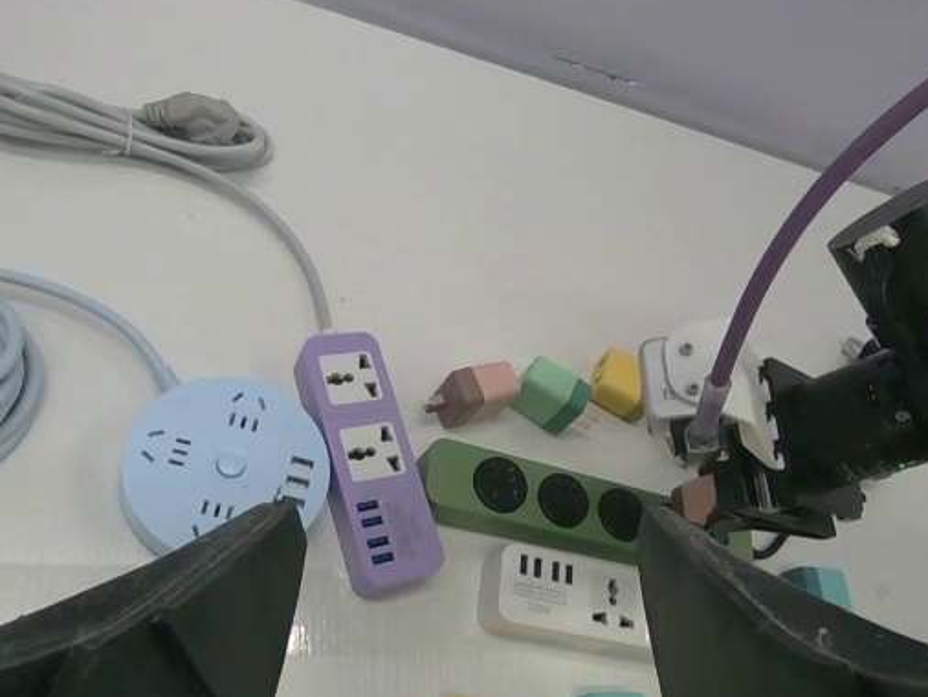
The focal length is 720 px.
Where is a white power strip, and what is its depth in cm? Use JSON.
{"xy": [543, 595], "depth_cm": 43.1}
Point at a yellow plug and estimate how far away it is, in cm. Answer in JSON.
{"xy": [617, 382], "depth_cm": 53.0}
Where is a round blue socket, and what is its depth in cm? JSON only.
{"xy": [224, 446], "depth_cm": 39.0}
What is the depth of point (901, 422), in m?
0.326
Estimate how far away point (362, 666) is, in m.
0.400
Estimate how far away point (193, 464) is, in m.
0.379
